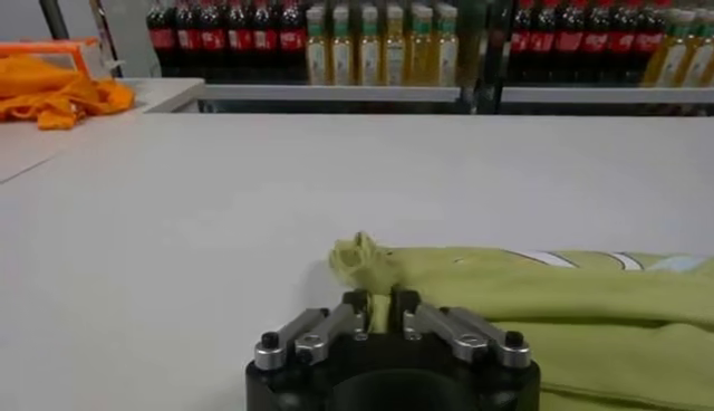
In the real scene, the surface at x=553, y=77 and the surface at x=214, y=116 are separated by 95 centimeters, point to point.
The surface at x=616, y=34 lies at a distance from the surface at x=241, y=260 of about 117 centimeters.
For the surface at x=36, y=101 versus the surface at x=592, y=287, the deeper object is the surface at x=36, y=101.
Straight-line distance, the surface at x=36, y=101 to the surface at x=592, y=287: 72 centimeters.
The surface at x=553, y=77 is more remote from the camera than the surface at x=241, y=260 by 77 centimeters.
